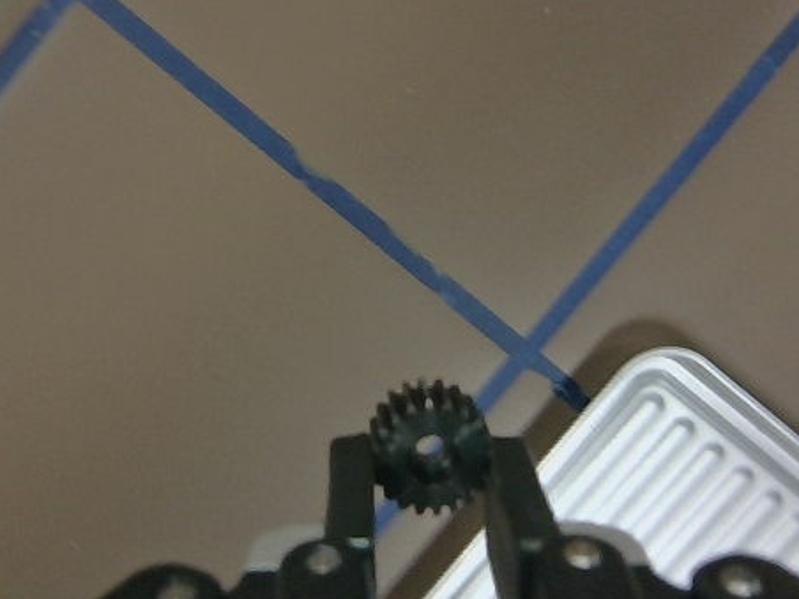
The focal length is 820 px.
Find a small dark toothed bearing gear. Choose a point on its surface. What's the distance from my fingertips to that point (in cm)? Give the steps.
Where the fingertips would meet: at (428, 492), depth ~ 16.0 cm
Small dark toothed bearing gear: at (428, 430), depth ~ 15.1 cm
Ahead = object depth - fingertip depth = 15.1 - 16.0 = -0.9 cm
Right of the fingertips ~ -0.1 cm
Down from the fingertips ~ -1.5 cm
Total distance = sqrt(ahead**2 + right**2 + down**2) = sqrt((-0.9)**2 + (-0.1)**2 + (-1.5)**2) = 1.8 cm
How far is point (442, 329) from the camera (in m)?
0.356
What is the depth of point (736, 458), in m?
0.378
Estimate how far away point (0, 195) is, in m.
0.328
